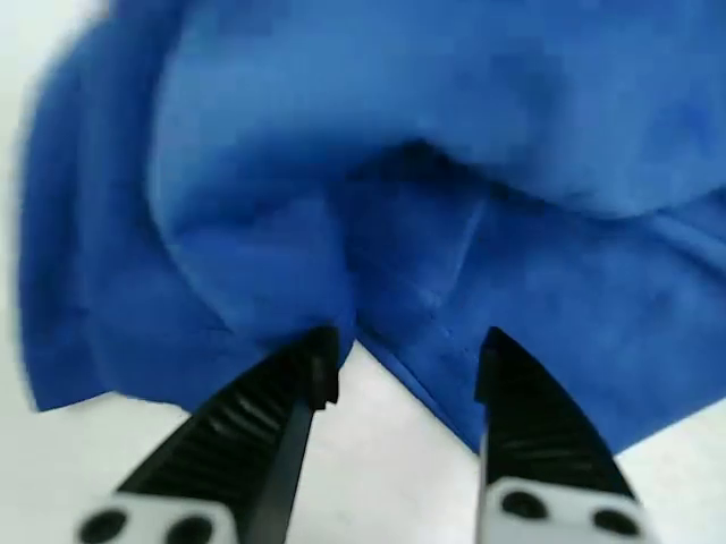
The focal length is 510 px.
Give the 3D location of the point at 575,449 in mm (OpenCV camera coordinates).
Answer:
(37, 30, 88)

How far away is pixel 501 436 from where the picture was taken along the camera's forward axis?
0.09m

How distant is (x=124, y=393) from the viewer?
16.4 cm

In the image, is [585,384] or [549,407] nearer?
[549,407]

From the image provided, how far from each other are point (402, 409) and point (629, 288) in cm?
8.0

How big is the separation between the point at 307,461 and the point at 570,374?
9.3 centimetres

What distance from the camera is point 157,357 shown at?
157mm

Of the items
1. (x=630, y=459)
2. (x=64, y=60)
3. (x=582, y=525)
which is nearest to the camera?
(x=582, y=525)

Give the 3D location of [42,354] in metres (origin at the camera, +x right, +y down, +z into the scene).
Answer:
(-0.102, 0.026, 0.164)

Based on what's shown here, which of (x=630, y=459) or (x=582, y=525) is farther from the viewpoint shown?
(x=630, y=459)

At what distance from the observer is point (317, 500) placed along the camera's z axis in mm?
186

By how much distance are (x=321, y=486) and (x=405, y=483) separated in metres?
0.03

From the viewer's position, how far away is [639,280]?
0.15 meters

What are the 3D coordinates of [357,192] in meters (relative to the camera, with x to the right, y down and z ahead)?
(-0.001, -0.023, 0.148)

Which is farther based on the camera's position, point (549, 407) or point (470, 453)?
point (470, 453)

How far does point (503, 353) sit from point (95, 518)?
0.281 ft

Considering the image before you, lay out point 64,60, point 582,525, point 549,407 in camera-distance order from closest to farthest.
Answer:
point 582,525 < point 549,407 < point 64,60

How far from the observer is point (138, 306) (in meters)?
0.15

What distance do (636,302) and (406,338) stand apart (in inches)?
2.72

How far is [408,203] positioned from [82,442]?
143 mm

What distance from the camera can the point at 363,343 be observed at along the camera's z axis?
163 millimetres

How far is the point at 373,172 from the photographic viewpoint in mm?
146

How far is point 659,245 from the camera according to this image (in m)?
0.15
